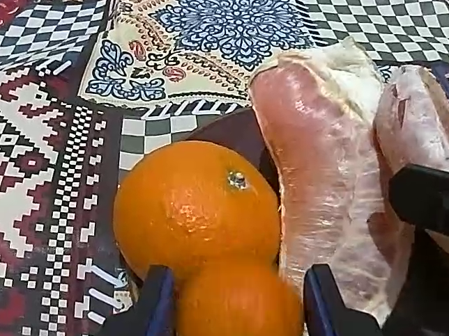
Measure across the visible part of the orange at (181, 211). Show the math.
True span ~ 5.7 cm
Edge pixels: (114, 226), (272, 192)
Span in the image = sqrt((272 - 114)**2 + (226 - 192)**2) = 162 px
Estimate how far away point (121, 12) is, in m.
0.310
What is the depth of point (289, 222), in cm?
14.9
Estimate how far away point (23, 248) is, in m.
0.155
